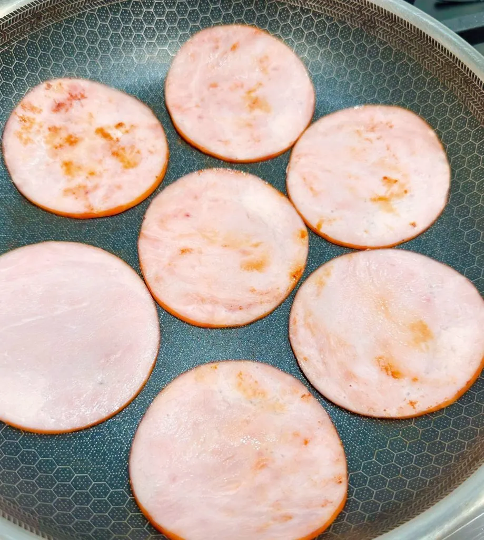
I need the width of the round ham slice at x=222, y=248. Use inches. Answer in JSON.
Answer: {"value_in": 3.1}
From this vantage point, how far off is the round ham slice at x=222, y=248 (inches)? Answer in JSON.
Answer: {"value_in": 14.0}
